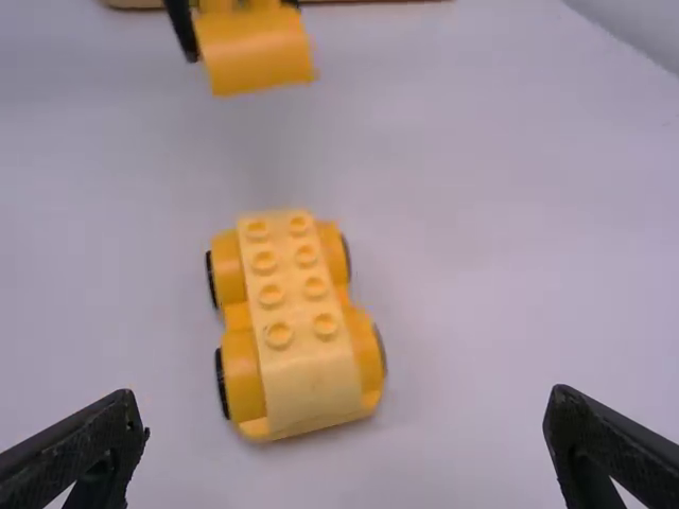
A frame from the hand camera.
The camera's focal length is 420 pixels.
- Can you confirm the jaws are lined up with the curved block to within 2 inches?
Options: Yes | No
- No
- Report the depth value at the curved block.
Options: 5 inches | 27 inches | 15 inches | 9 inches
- 5 inches
